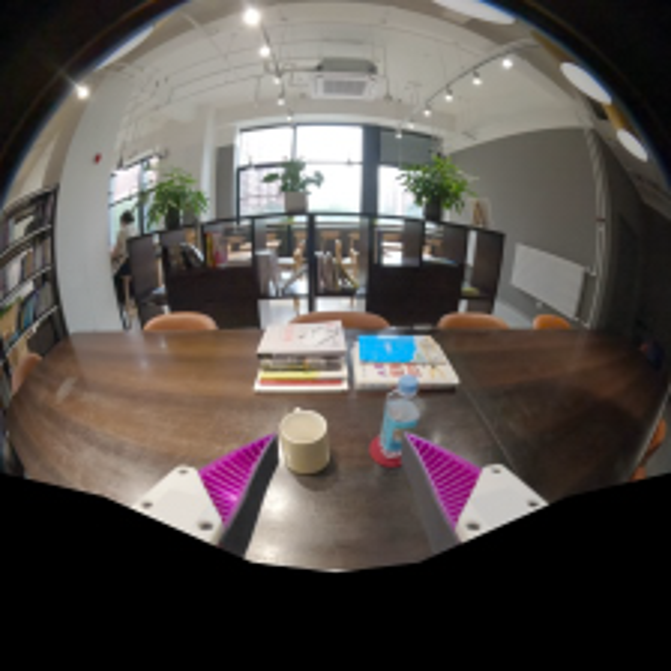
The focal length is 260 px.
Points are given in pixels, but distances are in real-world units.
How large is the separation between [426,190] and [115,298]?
3.481 metres

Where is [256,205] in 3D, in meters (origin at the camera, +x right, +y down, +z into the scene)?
(-1.876, -3.029, 5.395)

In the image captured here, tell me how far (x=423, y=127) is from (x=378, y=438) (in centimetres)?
673.8

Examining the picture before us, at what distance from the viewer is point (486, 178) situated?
3654mm

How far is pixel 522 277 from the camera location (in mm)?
3206

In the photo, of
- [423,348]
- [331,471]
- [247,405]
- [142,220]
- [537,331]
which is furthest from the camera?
[142,220]

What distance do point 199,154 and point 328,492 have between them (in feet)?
20.053

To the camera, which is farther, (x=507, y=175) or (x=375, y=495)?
(x=507, y=175)

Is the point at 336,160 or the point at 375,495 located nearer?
the point at 375,495

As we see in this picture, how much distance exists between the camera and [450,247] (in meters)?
1.948

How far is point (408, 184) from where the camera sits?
1.686m

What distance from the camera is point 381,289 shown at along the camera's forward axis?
1764 mm

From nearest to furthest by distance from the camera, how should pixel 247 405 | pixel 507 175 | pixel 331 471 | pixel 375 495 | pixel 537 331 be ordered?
1. pixel 375 495
2. pixel 331 471
3. pixel 247 405
4. pixel 537 331
5. pixel 507 175

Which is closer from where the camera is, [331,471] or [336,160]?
[331,471]

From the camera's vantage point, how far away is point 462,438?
0.496 metres

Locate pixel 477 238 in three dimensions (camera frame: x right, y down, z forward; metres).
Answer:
(1.287, -0.879, 2.017)

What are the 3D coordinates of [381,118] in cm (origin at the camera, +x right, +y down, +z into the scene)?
(102.7, -487.8, 428.2)

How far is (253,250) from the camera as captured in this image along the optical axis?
62.18 inches

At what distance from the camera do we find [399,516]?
34.4cm

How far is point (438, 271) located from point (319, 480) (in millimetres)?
1704

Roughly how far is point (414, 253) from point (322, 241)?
397.7 centimetres

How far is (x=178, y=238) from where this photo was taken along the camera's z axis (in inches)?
67.26

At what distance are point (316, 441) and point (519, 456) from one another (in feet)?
1.464
